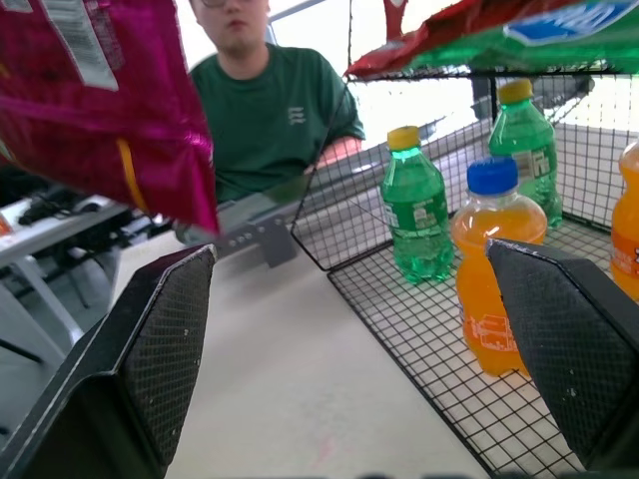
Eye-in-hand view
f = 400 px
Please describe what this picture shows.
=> Two black gripper fingers extend over a white table beside a black wire mesh rack holding bottles of green and orange drinks, with shiny packets overhead and a person in a green shirt in the background.
Compare the green shirt located at column 275, row 114 with the point at column 143, row 274: which one is closer to the camera? Format: JSON
=> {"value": "point at column 143, row 274"}
Okay, how far behind the point at column 298, row 415 does the point at column 266, row 39 sit (metres)? Format: JSON
=> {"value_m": 0.578}
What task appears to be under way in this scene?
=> The gripper appears to be handling packaged snacks or drinks at a wire rack.
Is the point at column 97, row 54 in excess of 0.3 m from the lens? Format: JSON
=> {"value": false}
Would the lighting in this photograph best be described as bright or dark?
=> Bright
What's the distance to the point at column 261, row 460 from the camera position (metres)? Format: JSON
=> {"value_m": 0.279}
